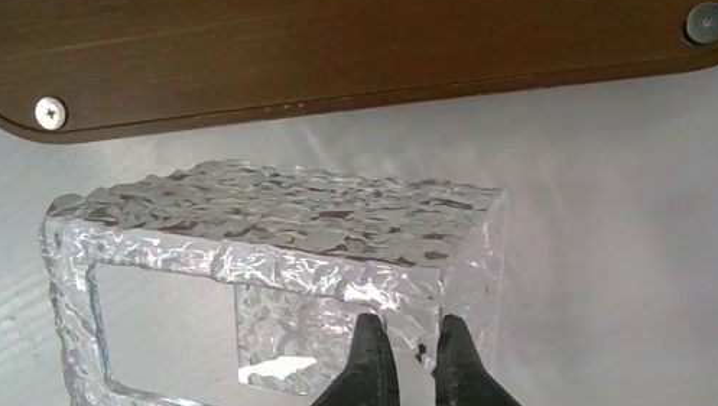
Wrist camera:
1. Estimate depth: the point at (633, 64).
0.188 m
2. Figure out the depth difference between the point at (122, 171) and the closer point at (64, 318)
0.107 m
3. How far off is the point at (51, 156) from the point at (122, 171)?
0.032 m
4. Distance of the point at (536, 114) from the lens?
0.222 m
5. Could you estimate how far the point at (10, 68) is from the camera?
0.243 m
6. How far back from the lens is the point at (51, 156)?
0.277 m
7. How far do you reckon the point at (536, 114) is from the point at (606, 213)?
0.044 m
